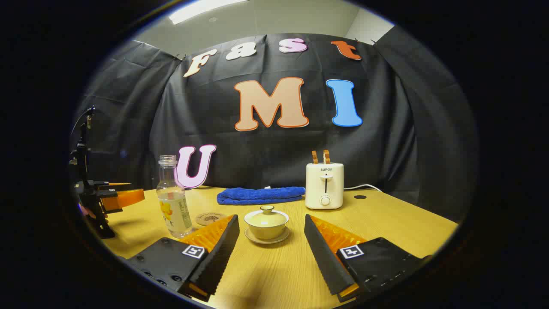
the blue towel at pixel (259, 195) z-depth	0.52 m.
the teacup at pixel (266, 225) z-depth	0.22 m.
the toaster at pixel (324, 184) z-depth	0.40 m.
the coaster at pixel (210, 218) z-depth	0.32 m.
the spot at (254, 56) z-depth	0.66 m.
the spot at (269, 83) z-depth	0.65 m.
